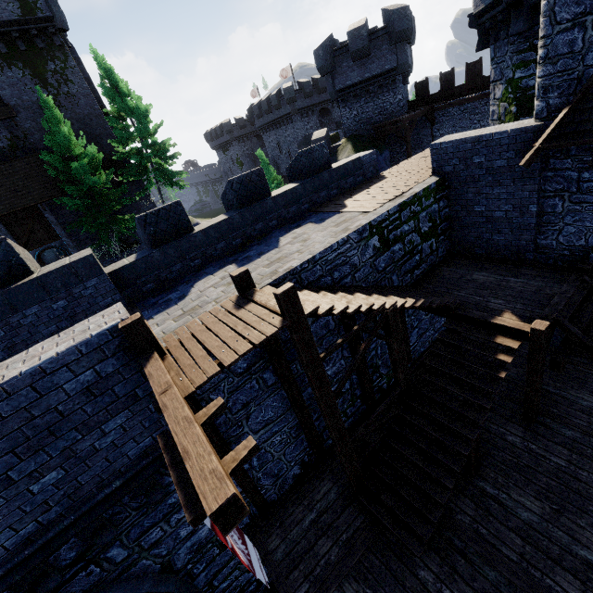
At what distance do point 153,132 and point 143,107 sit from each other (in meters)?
1.84

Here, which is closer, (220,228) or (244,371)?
(244,371)

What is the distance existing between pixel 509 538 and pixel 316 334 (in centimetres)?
602

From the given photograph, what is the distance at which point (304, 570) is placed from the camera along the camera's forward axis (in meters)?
6.98

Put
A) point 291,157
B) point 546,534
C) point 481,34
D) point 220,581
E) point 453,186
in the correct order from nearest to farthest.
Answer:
point 546,534 < point 220,581 < point 453,186 < point 481,34 < point 291,157

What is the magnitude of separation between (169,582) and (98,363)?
5.96 metres

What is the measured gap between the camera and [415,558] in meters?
6.58

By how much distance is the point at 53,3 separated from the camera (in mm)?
22188

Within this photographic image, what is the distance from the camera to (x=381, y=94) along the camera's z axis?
23.3 metres

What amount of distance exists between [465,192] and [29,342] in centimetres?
1278

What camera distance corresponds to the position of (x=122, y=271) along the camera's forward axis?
800 centimetres

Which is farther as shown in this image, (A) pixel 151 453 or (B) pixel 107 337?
(A) pixel 151 453

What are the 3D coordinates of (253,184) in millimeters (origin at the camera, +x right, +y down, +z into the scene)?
(-1437, -3724, 9891)

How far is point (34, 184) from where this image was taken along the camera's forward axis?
72.9ft

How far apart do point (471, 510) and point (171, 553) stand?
7.06 metres

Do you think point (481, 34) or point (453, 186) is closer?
point (453, 186)

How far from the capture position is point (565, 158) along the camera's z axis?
7.41 meters

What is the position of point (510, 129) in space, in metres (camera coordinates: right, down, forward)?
(5.67, -4.42, 7.84)

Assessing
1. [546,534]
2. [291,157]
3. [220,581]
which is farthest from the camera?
[291,157]

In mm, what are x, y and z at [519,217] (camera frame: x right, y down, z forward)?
(6570, -2336, 8742)

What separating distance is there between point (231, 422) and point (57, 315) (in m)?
4.91

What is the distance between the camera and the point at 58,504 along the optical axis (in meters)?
4.77

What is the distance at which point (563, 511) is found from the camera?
6473 mm
